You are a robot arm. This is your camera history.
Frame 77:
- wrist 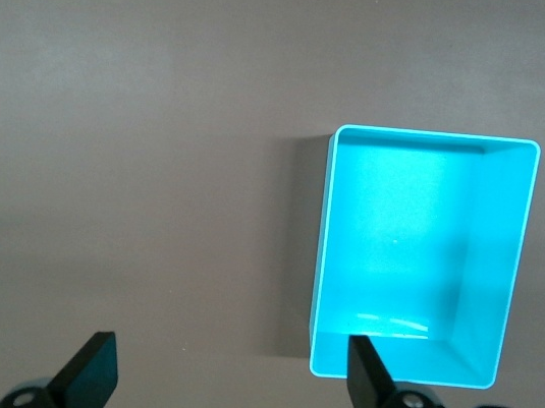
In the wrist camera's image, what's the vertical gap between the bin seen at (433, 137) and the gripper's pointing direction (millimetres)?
99 mm up

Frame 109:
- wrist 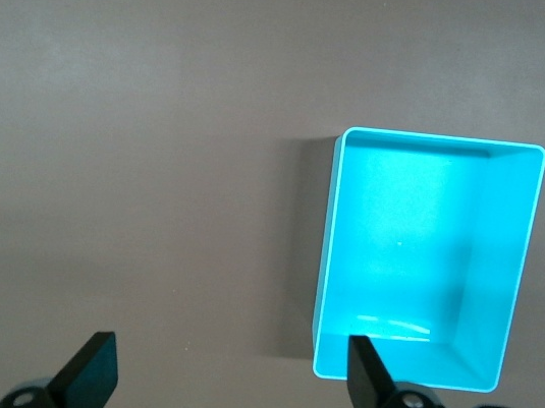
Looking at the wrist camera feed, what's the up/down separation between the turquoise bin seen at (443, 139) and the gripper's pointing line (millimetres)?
95 mm up

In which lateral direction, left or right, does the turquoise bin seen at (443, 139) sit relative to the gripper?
right

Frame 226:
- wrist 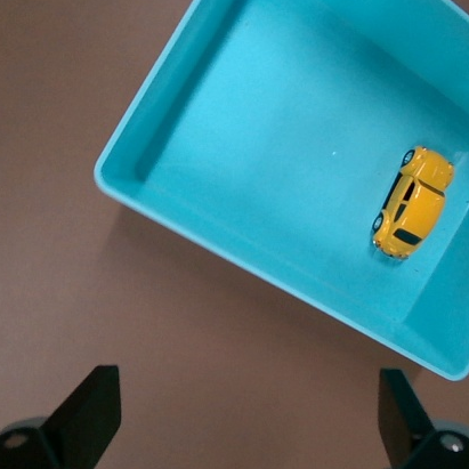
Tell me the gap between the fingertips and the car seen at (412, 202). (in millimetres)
273 mm

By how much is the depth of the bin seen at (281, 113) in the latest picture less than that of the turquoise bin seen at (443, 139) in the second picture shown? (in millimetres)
65 mm

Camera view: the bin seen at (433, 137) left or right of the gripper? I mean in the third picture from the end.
right

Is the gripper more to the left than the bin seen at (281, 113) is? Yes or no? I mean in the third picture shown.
yes

